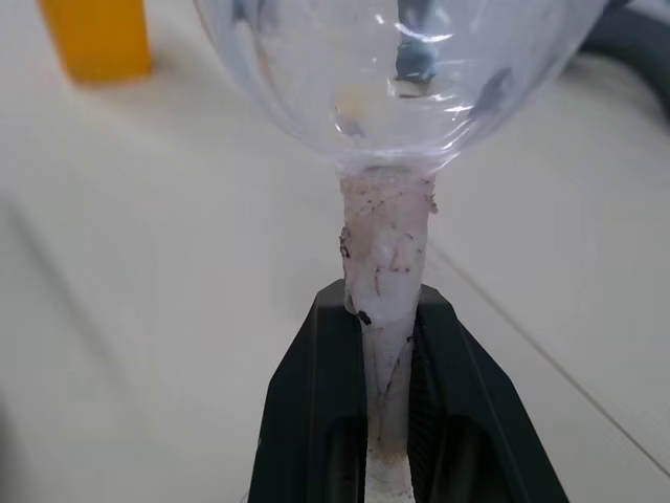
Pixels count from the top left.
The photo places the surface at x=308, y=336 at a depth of 6.9 cm.
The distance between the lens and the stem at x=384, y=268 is 7.0 cm.
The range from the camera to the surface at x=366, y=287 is 7.1 cm.
